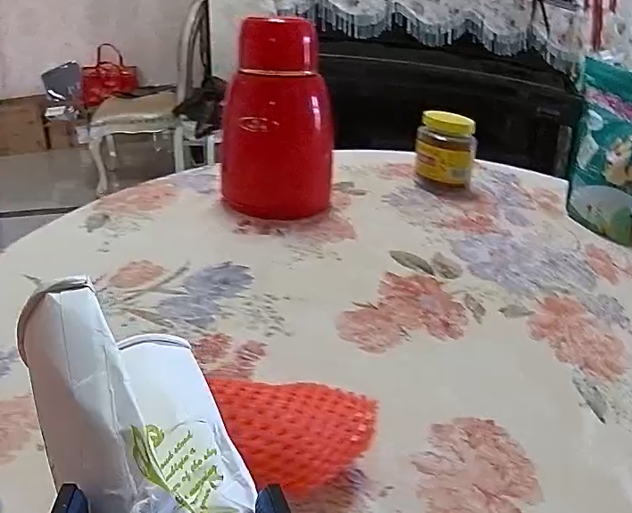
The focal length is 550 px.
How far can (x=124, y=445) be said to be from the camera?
0.102m

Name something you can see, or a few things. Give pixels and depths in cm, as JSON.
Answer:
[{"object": "crumpled white paper cup", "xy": [140, 439], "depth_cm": 10.5}, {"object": "yellow-lidded jar", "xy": [445, 149], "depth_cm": 77.6}, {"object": "green pouch", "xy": [613, 162], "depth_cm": 71.5}, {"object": "red thermos", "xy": [278, 122], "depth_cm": 61.4}]

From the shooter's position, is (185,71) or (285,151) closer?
(285,151)

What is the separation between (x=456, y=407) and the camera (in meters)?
0.388

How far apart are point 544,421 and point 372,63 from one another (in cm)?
209.9

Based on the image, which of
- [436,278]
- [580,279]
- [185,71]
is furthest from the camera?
[185,71]

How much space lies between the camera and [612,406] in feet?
1.344

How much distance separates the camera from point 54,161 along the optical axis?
348.0 centimetres

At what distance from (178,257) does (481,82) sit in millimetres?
2188

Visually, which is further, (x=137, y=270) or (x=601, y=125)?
(x=601, y=125)

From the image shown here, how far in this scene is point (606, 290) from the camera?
0.598 meters

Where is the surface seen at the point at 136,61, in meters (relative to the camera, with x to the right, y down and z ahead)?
(-1.214, -1.476, 3.717)

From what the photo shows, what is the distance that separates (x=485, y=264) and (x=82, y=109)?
364.6cm

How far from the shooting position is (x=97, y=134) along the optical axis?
2653mm

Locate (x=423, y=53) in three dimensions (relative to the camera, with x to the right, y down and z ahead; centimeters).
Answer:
(52.9, -93.0, 239.0)

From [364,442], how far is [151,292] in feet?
0.867

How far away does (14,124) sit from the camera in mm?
3519

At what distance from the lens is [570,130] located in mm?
2520
